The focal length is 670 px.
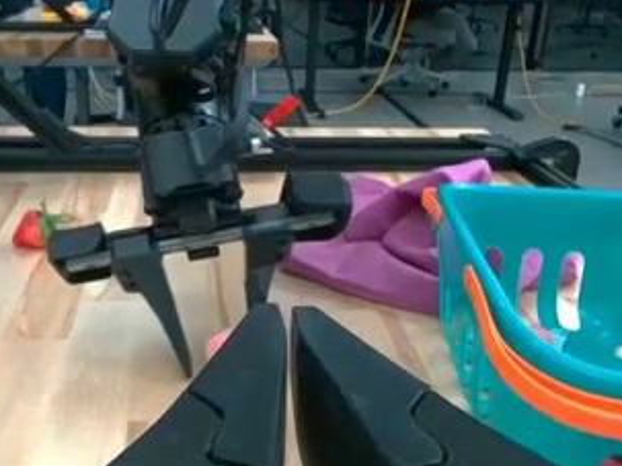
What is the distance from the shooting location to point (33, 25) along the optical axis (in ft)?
5.85

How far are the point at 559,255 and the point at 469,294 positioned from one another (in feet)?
0.56

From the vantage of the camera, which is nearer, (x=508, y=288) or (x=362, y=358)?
(x=362, y=358)

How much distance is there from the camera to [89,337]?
1.377ft

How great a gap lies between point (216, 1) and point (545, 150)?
533 millimetres

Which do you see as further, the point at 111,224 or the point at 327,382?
the point at 111,224

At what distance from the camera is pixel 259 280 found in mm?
400

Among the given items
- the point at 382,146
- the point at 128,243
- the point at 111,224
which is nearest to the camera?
the point at 128,243

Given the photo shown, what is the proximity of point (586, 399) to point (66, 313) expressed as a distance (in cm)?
32.4

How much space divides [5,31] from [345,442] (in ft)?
6.27

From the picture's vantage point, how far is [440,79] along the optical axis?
183.94 inches

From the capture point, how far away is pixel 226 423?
6.7cm

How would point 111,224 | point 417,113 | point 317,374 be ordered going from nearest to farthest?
point 317,374 → point 111,224 → point 417,113

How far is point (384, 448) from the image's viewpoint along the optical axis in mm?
64

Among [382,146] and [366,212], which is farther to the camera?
[382,146]

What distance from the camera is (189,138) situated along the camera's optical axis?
376 mm

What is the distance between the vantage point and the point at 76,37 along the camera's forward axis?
66.02 inches

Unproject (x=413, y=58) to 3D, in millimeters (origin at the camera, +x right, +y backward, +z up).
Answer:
(687, -4659, 1193)

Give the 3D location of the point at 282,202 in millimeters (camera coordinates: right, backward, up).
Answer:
(-19, -426, 20)

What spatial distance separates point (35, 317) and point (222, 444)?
41.3 cm

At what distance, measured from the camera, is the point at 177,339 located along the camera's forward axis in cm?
38.8

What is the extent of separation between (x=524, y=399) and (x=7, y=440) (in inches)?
9.72

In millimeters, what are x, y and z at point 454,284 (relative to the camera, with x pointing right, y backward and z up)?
(78, -383, -28)
